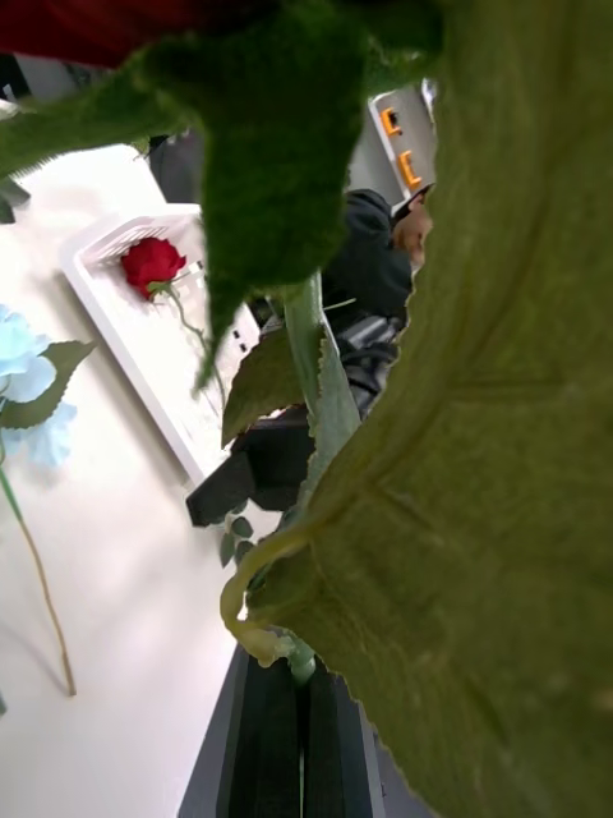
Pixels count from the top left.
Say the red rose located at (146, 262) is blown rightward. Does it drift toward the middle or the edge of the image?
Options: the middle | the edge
the middle
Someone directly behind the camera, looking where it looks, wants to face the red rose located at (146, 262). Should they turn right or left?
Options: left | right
left
